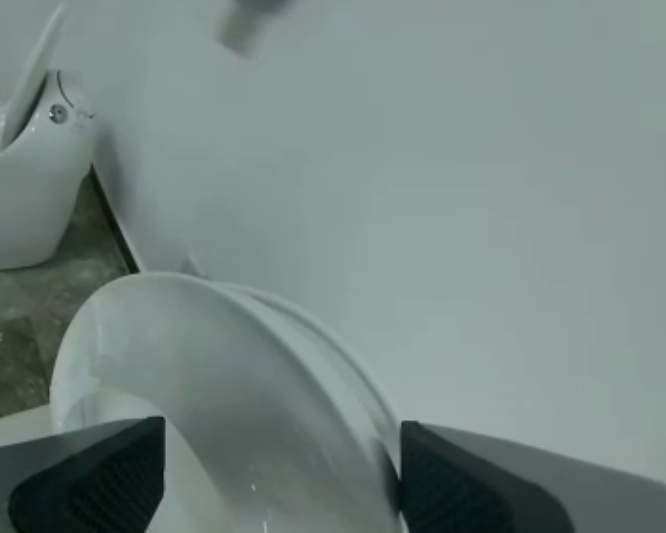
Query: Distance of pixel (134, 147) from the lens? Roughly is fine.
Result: about 0.79 meters
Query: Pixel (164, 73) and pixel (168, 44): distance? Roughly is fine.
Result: about 0.09 meters
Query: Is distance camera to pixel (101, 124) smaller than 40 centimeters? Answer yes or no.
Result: no
